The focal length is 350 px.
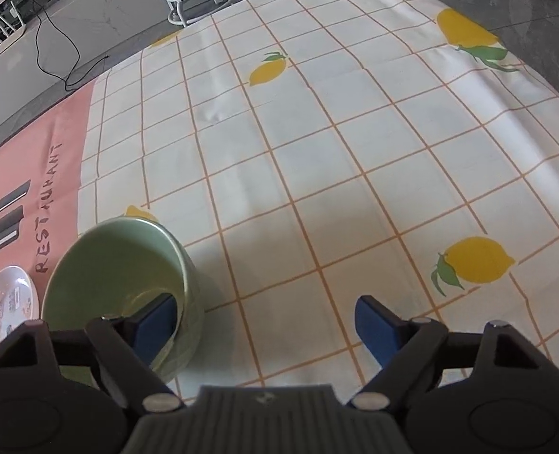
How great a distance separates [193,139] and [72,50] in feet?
4.846

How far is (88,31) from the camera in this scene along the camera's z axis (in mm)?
1214

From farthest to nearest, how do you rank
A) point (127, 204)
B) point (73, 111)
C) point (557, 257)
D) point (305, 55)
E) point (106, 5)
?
point (106, 5) → point (73, 111) → point (305, 55) → point (127, 204) → point (557, 257)

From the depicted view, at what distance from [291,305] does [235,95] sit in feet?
0.620

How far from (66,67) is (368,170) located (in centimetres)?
164.9

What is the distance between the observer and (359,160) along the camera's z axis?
0.229m

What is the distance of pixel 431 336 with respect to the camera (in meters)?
0.084

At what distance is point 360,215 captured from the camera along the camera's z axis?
0.692 feet

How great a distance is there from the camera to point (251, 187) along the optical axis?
24.0 centimetres

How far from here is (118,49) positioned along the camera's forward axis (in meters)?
1.295

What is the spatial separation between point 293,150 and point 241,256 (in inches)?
3.33

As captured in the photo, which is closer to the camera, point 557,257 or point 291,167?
point 557,257

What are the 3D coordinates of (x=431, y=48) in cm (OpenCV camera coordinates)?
(13.6, -15.7, 26.7)

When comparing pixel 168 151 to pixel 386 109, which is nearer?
pixel 386 109

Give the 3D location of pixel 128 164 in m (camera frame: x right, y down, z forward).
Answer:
(-0.129, -0.053, 0.282)

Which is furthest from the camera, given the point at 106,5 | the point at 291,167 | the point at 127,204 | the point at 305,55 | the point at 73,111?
the point at 106,5

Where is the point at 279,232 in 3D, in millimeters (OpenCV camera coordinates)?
(0, 3, 218)

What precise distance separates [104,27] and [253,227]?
1.515 metres

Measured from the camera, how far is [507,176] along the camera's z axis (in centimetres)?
19.6

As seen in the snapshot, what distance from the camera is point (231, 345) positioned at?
0.628 ft

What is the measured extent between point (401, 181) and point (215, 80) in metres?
0.199

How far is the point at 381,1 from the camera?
32.0cm

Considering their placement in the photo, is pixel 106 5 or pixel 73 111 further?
pixel 106 5
